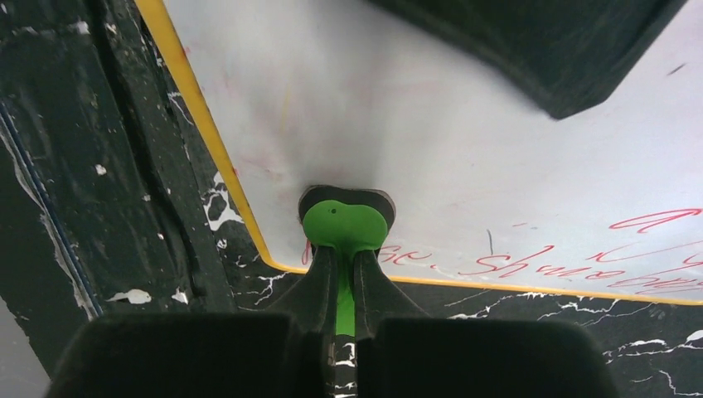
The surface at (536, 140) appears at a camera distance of 109 millimeters.
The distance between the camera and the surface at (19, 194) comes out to 213 millimeters.
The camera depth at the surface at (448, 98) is 98 millimeters.
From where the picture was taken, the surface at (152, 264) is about 239 millimeters away.
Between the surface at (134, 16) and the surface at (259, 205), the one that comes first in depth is the surface at (259, 205).
